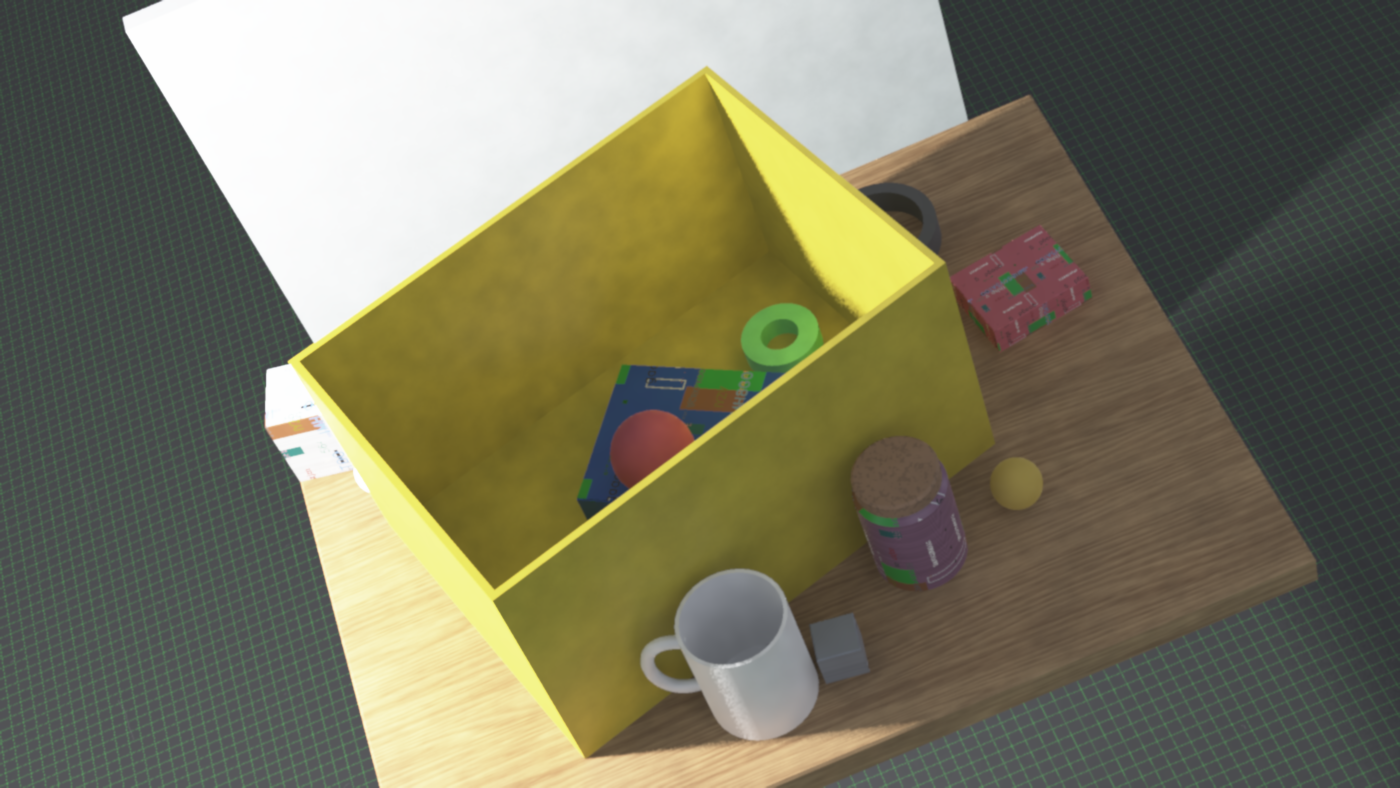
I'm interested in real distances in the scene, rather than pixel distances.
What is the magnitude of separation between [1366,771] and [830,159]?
0.880 meters

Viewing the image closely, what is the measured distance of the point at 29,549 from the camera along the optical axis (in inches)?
132.16

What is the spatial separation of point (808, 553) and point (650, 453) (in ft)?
0.468

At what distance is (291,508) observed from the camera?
3.281 meters

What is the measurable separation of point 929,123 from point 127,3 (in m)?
1.895

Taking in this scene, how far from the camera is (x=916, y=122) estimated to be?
8.497ft

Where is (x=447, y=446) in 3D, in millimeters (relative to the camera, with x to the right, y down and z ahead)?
(-205, 43, 1996)

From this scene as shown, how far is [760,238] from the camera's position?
2075 millimetres

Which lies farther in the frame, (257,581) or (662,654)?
(257,581)

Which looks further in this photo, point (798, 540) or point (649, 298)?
point (649, 298)

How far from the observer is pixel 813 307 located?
2.040m

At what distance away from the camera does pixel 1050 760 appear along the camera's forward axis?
2.766 m

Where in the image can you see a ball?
(646,444)

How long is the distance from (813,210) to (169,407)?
1760mm

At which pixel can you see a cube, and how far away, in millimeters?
[839,648], 1795 millimeters

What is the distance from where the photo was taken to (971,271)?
6.520ft

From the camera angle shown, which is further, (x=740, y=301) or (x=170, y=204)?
(x=170, y=204)

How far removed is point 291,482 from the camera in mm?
3309

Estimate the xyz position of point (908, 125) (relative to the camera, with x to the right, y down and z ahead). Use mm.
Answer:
(219, -283, 2590)
